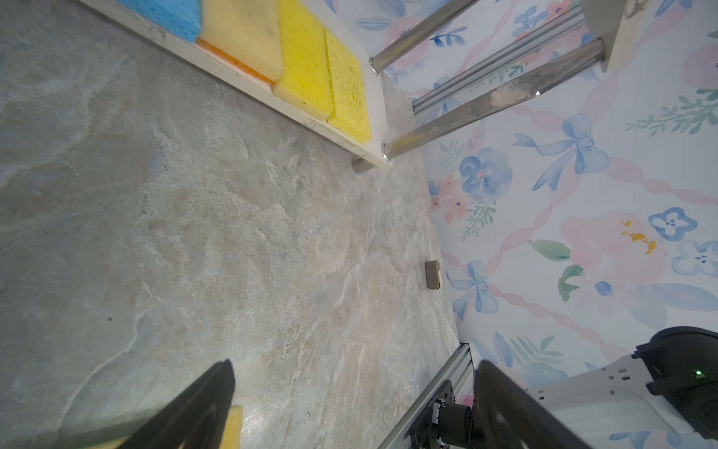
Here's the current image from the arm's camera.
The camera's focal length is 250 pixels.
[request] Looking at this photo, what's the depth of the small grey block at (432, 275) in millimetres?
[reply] 606 mm
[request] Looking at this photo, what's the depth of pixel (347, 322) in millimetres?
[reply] 359 mm
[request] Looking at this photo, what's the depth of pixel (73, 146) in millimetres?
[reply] 177 mm
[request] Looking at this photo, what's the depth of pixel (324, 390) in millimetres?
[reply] 304 mm
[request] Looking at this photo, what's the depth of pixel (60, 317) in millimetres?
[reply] 156 mm
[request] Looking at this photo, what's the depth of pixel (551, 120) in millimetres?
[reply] 649 mm
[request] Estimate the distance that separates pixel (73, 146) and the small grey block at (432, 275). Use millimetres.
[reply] 600 mm
